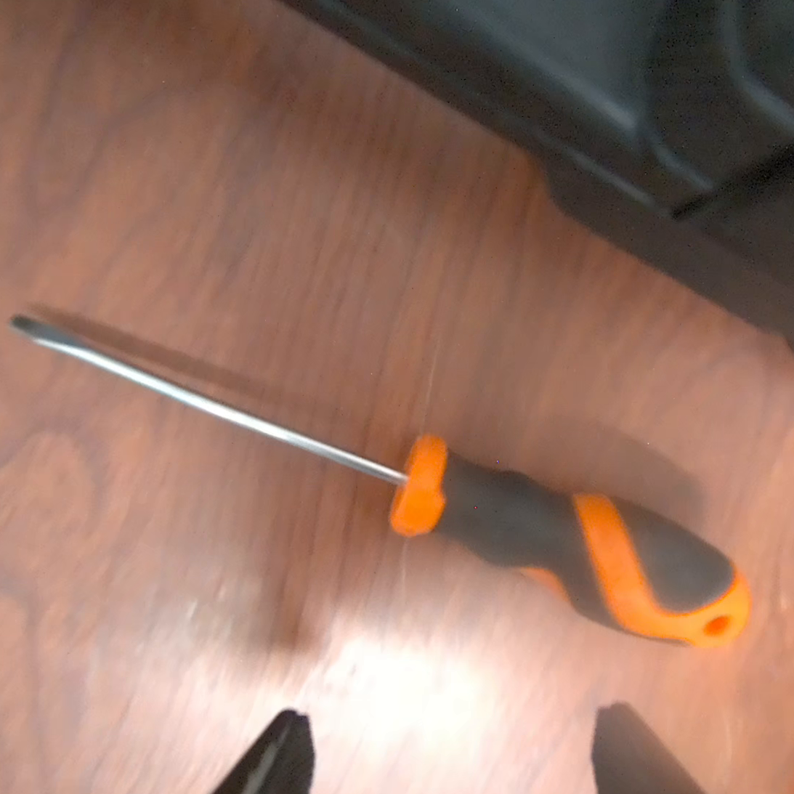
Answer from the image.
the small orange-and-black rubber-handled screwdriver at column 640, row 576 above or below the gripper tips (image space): Above.
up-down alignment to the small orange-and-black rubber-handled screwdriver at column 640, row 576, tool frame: Up 2.1 cm.
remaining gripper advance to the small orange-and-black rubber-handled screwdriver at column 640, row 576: 1.6 cm.
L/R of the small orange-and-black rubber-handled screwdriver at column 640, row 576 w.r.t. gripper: Right.
